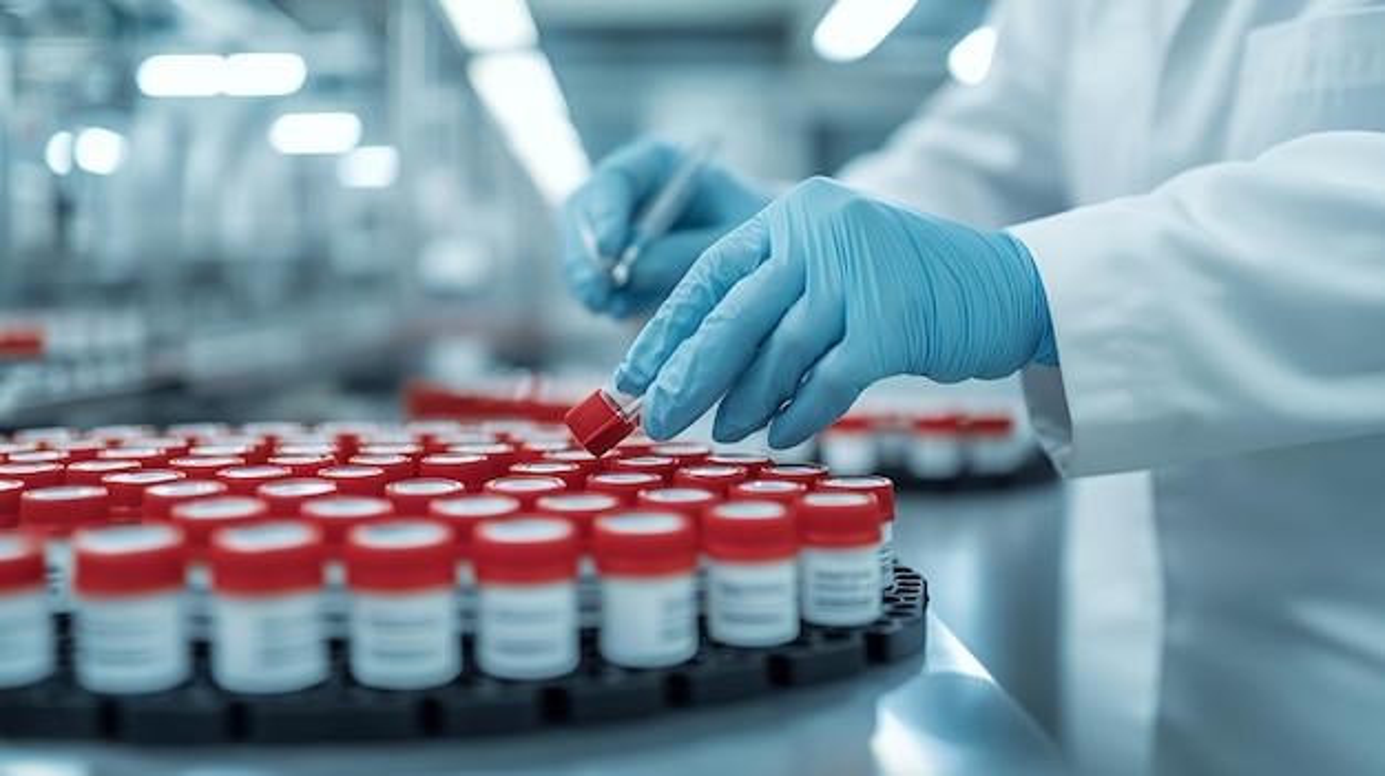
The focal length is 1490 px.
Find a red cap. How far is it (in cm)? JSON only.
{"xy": [266, 560], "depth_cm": 45.7}
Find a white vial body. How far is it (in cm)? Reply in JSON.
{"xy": [268, 642], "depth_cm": 45.6}
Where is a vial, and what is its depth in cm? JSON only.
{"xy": [403, 604], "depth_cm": 46.2}
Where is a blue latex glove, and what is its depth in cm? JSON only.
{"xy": [832, 317], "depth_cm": 61.3}
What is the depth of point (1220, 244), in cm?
61.4
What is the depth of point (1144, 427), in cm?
62.3
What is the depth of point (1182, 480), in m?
0.799
